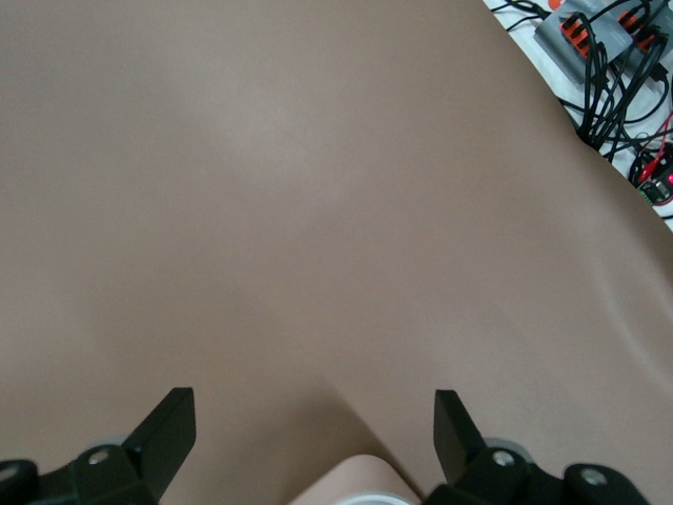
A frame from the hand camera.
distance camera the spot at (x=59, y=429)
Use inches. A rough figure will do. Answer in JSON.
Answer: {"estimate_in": 21}
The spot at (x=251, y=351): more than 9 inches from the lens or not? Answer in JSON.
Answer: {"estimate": true}
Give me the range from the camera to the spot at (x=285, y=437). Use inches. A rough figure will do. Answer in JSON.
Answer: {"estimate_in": 21}
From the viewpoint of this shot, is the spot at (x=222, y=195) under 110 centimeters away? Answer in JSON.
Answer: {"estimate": true}
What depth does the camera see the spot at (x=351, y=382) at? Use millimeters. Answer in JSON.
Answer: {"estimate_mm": 523}
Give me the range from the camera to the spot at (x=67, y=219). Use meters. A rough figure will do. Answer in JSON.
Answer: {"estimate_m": 0.52}
